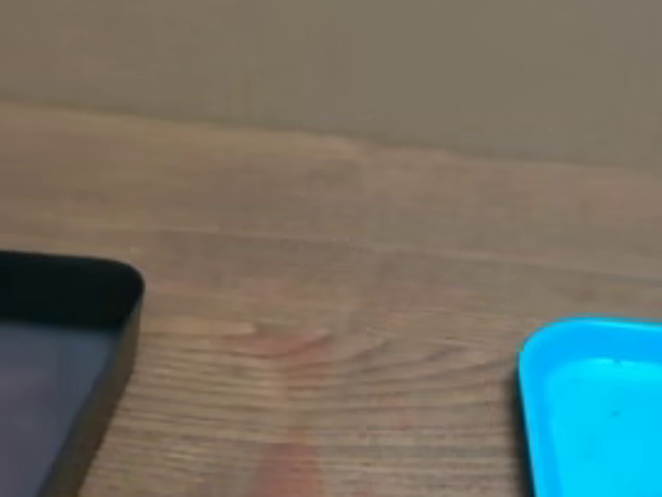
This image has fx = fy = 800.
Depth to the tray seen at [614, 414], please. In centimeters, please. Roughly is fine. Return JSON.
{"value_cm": 36}
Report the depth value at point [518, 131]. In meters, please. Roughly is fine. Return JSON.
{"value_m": 0.61}
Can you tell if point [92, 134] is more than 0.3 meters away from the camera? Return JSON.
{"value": true}
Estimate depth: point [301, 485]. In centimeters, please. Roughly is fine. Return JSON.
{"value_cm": 32}
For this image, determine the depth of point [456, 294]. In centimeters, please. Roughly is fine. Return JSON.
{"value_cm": 44}
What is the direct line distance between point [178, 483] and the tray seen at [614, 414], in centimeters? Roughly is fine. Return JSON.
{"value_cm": 20}
